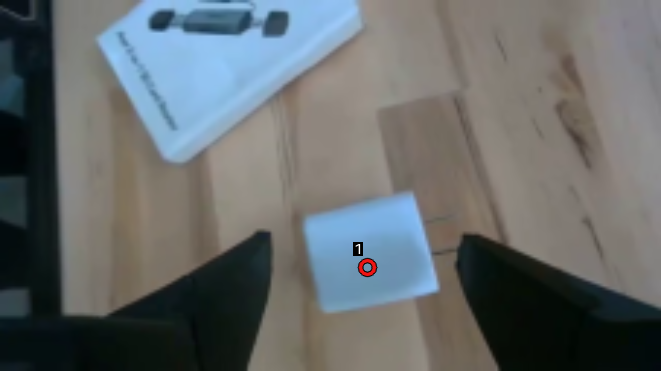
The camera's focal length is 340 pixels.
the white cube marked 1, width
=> around 4.5 centimeters
